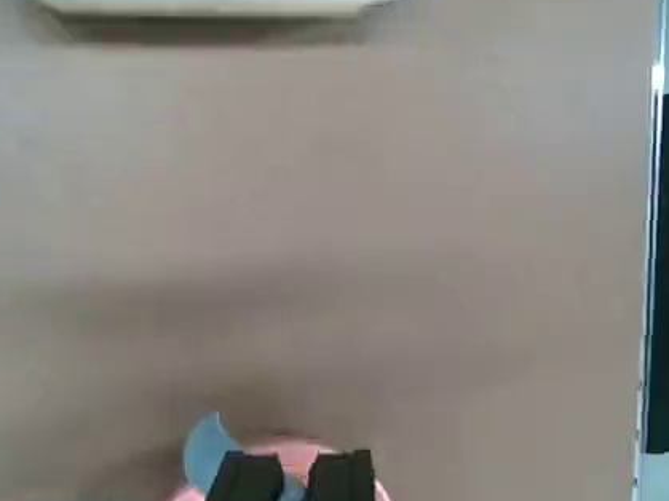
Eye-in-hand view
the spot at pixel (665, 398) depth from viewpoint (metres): 0.870
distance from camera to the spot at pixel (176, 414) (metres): 0.338
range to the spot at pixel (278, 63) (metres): 0.342
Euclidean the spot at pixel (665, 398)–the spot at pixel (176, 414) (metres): 0.785
